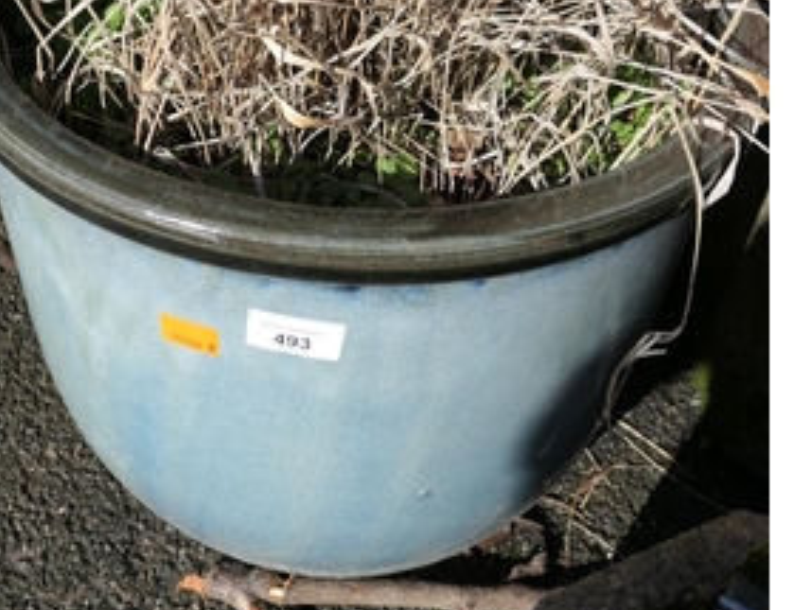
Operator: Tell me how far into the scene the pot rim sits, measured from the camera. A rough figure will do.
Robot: approximately 79 centimetres
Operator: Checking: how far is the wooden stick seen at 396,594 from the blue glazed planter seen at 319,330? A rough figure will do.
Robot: approximately 31 centimetres
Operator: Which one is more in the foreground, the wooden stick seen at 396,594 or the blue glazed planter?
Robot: the blue glazed planter
